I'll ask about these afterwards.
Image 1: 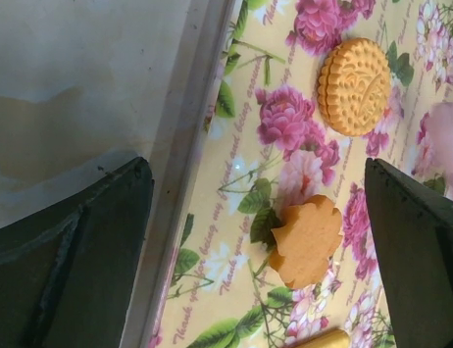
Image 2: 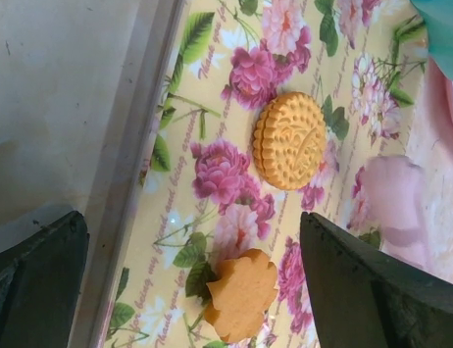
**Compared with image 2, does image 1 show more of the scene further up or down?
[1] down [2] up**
[1] down

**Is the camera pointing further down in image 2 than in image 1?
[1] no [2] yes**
[1] no

